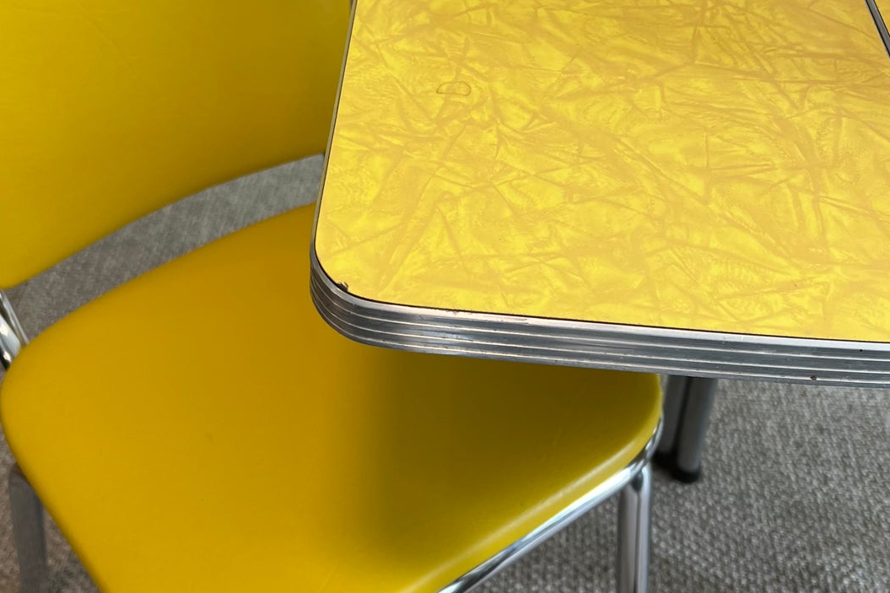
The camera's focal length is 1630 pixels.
The camera depth at the yellow chair seat located at (289, 456) is 116.5cm.
